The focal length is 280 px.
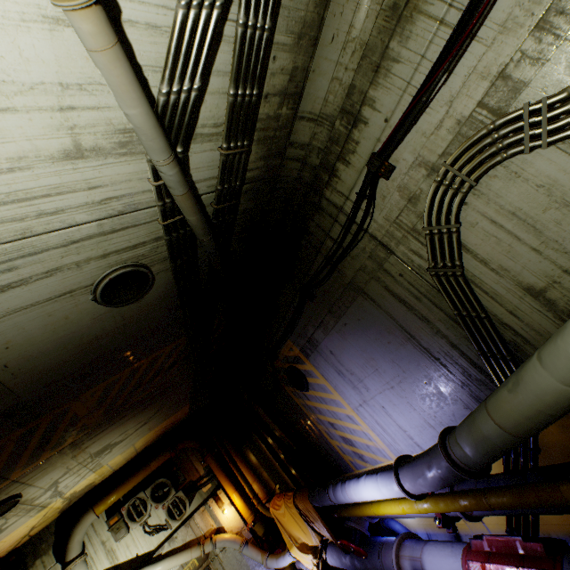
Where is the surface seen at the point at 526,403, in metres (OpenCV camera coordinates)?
(2.34, 1.14, 2.76)

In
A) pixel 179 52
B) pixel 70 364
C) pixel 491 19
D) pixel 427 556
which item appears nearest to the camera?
pixel 179 52

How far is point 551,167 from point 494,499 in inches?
158

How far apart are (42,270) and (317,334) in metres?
5.04

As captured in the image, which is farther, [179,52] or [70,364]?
[70,364]

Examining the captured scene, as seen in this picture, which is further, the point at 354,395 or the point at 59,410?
the point at 354,395

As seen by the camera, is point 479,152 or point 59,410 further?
point 59,410

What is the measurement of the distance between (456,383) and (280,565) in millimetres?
9615

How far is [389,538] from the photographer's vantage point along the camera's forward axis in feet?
21.8

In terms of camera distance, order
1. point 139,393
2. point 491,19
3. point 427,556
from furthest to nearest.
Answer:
1. point 139,393
2. point 427,556
3. point 491,19

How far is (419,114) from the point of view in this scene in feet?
11.3

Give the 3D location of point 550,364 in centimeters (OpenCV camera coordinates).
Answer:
(236, 71, 253)

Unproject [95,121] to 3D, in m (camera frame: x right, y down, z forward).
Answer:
(-1.67, -1.44, 2.51)

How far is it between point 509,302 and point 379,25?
3.72 meters

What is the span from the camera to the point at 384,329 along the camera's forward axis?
518 cm

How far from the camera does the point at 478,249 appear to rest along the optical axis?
142 inches

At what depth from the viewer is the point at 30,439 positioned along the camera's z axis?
17.5ft

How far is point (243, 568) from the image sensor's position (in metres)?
10.2

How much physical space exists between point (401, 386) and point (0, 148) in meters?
6.26

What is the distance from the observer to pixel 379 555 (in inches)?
254

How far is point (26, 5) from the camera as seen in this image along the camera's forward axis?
182cm

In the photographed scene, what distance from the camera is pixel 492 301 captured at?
3734 millimetres

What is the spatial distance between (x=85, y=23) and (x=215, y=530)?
555 inches
